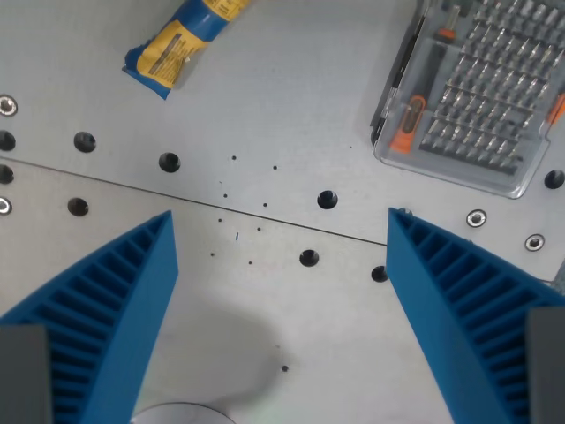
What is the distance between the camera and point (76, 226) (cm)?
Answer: 48.8cm
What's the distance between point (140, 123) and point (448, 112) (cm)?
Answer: 25.2cm
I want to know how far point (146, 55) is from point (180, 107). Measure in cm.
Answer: 5.7cm
